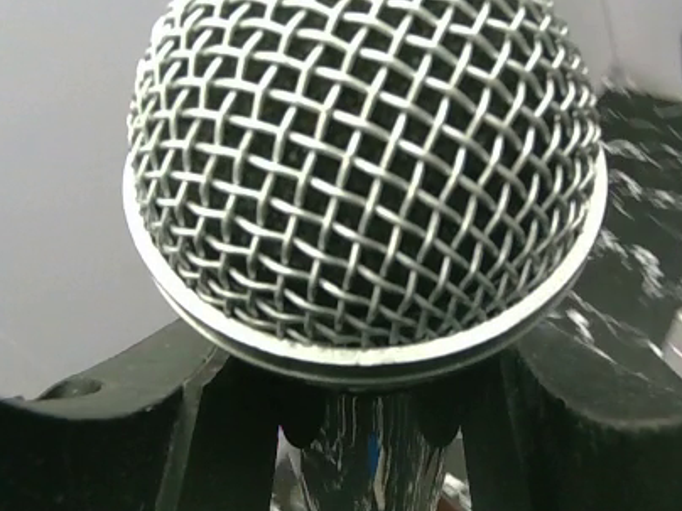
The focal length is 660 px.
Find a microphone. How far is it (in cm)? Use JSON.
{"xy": [363, 189], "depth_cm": 6.7}
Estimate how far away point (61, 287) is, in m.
0.541
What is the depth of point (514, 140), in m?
0.071
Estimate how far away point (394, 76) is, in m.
0.067
